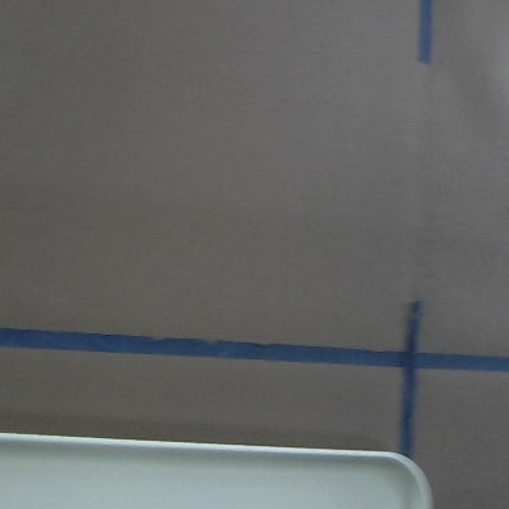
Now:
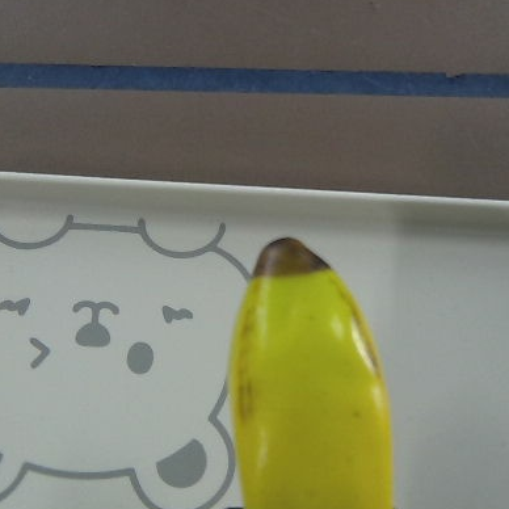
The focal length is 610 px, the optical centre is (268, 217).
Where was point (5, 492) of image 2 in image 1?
out of view
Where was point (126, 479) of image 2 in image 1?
out of view
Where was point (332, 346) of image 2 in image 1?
out of view
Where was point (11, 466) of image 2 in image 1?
out of view
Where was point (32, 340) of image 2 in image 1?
out of view
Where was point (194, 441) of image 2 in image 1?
out of view
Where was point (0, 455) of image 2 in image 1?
out of view
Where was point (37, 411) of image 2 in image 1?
out of view
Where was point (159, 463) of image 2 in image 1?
out of view
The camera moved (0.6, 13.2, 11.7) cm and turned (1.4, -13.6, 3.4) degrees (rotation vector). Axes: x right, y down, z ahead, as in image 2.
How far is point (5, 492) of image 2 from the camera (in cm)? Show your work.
In image 1: out of view, so can't triangulate
Depth ≈ 20.0 cm
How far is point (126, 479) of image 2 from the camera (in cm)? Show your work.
In image 1: out of view, so can't triangulate
Depth ≈ 20.2 cm
